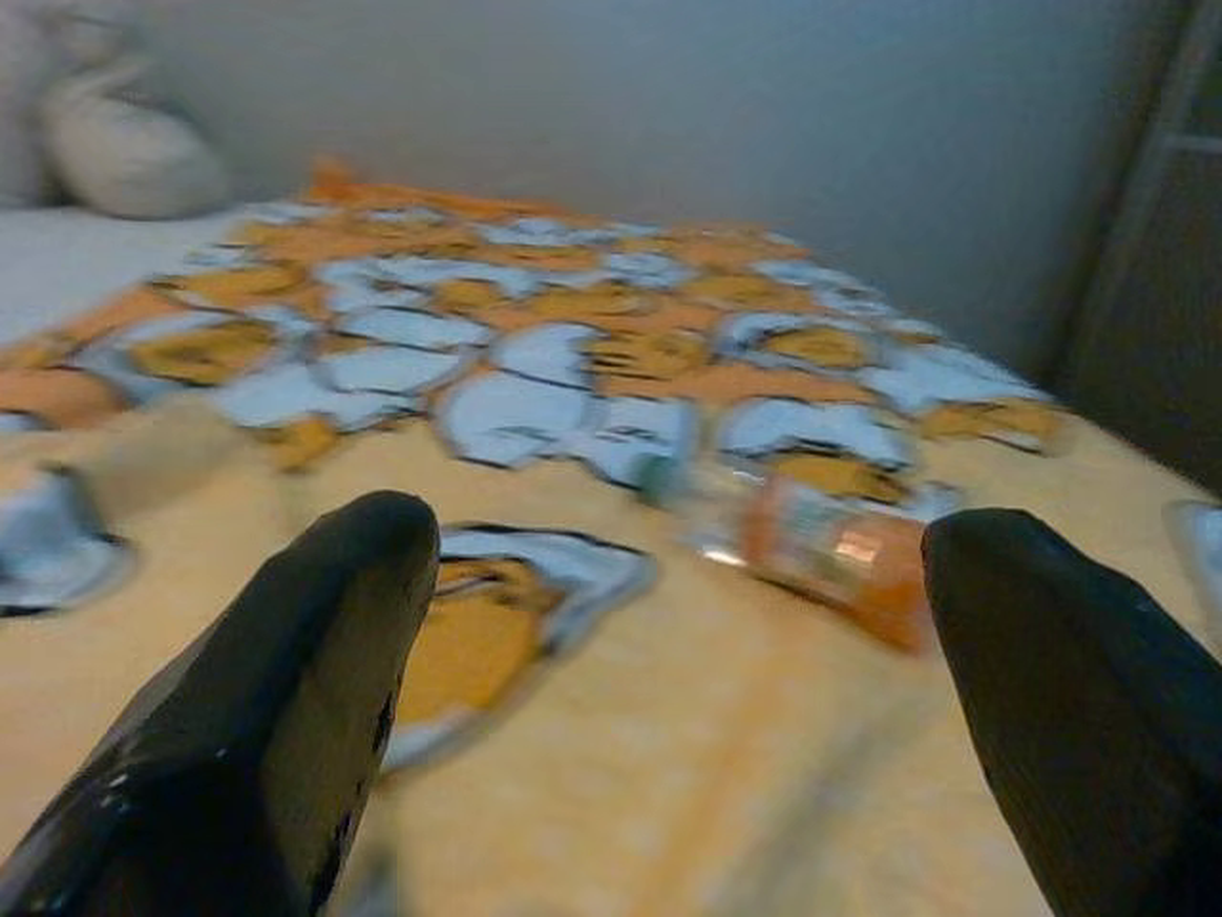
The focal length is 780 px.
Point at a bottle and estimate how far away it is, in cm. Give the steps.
Position in the image: (749, 516)
Opposite edges: (772, 581), (816, 490)
Span in the image = sqrt((816 - 772)^2 + (581 - 490)^2) = 101 px
Actual span ≈ 5.1 cm
Distance from the camera = focal length * actual span / span in the image = 780 * 5.1 / 101 = 39.4 cm
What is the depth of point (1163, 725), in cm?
6.1
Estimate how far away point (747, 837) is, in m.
0.249
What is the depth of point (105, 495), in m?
0.357
